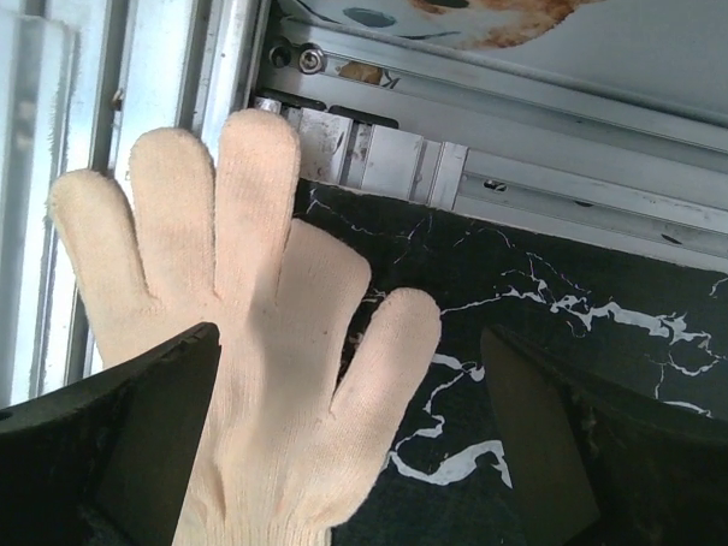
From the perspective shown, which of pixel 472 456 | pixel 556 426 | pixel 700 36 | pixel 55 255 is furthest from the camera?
pixel 472 456

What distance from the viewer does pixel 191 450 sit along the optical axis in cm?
12.4

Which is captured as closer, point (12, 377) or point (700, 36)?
point (700, 36)

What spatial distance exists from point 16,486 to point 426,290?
14.6 centimetres

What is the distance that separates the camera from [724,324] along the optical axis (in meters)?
0.19

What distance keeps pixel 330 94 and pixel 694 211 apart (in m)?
0.16

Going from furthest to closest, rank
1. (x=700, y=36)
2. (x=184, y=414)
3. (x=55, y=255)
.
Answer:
1. (x=55, y=255)
2. (x=700, y=36)
3. (x=184, y=414)

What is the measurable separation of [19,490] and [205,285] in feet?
0.39

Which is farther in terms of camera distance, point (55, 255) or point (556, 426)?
point (55, 255)

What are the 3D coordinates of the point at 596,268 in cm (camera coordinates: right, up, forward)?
(9.1, 0.2, 18.6)

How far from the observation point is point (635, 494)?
68 millimetres

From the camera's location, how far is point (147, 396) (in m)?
0.10

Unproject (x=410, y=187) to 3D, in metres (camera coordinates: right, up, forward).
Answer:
(0.019, 0.035, 0.195)

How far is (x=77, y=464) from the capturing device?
73 millimetres

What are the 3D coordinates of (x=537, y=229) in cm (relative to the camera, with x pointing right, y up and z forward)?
(7.4, 1.9, 20.3)

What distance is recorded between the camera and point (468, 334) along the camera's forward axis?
0.623 ft

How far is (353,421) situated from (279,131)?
110mm

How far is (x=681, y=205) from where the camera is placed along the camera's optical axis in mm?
200

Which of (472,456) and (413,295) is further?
(472,456)

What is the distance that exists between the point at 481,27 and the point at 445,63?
0.04 metres

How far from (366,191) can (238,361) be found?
0.277 ft

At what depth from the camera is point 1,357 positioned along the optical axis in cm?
18.7

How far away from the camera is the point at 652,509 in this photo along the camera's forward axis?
65 mm
